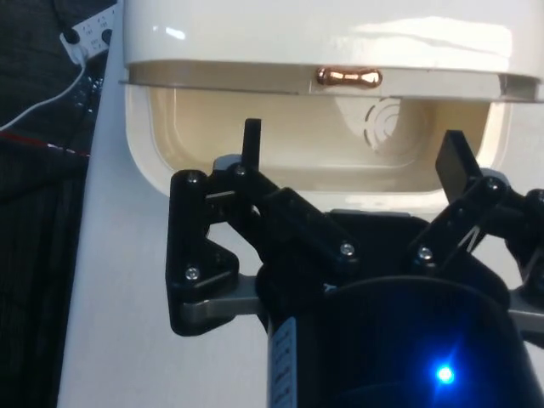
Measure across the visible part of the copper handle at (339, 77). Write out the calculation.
Actual size ≈ 4.4 cm
Endpoints: (316, 77), (382, 78)
Size in the image = √((382 - 316)² + (78 - 77)²) = 66 px
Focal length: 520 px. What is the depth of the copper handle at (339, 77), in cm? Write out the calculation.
Depth = focal length × actual size / size in the image = 520 × 4.4 / 66 = 34.7 cm
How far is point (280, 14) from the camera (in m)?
0.332
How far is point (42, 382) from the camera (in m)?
1.405
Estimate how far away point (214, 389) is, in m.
0.674
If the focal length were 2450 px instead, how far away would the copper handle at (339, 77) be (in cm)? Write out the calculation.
Depth = focal length × actual size / size in the image = 2450 × 4.4 / 66 = 163.3 cm
